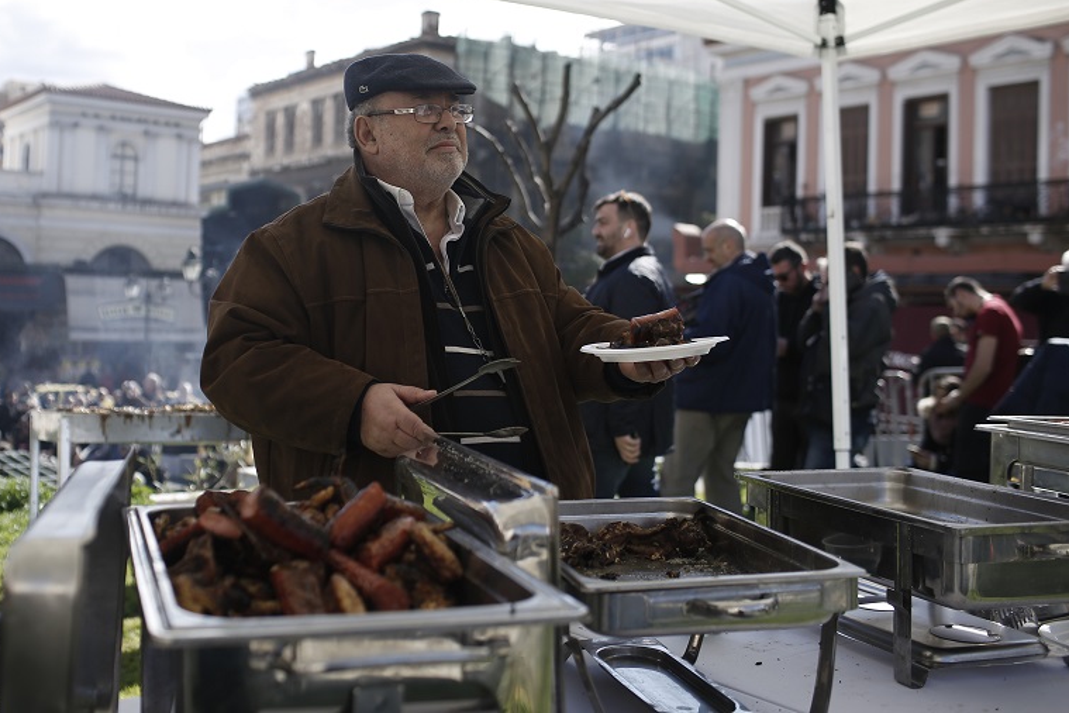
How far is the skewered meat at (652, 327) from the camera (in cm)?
212.9
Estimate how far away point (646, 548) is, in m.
1.953
